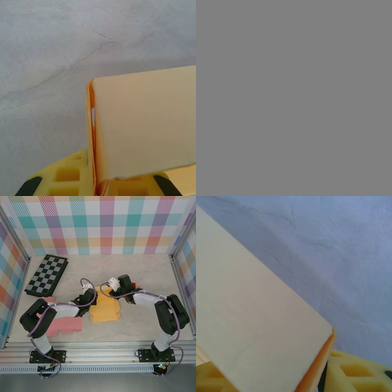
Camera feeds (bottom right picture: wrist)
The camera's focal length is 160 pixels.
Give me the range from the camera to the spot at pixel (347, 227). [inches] 9.1 inches
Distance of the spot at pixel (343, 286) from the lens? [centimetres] 19.8 centimetres
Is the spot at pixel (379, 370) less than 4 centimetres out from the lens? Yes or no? no
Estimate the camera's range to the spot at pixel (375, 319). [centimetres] 19.4 centimetres
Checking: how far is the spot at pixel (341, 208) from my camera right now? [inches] 9.5 inches
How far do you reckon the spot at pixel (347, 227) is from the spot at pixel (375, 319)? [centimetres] 13.2 centimetres
